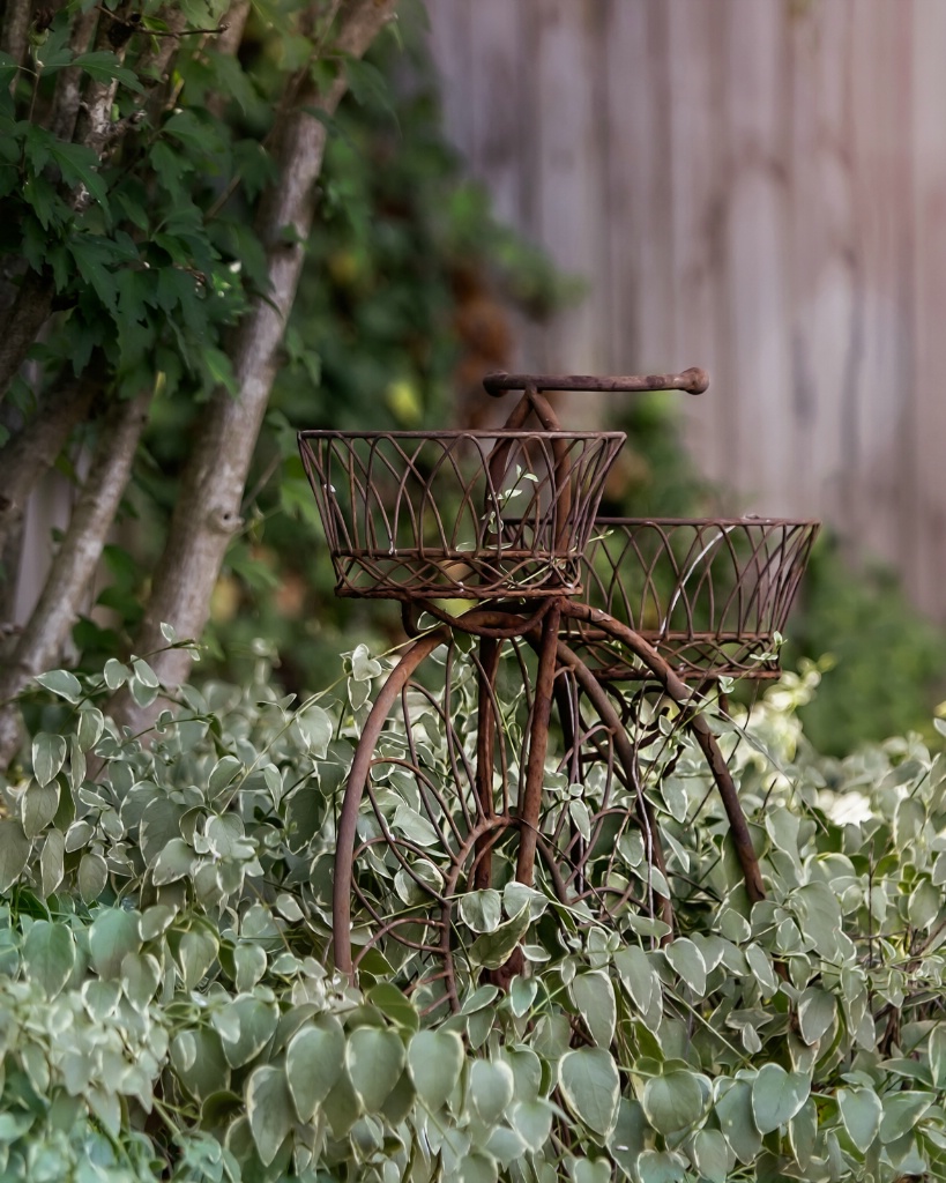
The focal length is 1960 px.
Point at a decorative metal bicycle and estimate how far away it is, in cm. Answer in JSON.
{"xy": [555, 668], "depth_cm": 146.1}
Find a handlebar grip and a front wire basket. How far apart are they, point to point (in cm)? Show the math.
Handlebar grip: pixel (601, 385), depth ≈ 140.2 cm
Front wire basket: pixel (457, 510), depth ≈ 147.5 cm
Offset across the image ≈ 13.5 cm
Depth offset = 147.5 − 140.2 = 7.3 cm
Total distance = √(offset across the image² + depth offset²) = √(13.5² + 7.3²) = 15.3 cm
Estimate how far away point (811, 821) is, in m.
1.701
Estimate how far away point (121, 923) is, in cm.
131.6
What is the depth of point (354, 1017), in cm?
126.0
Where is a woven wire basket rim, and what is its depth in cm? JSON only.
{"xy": [466, 434], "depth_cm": 131.2}
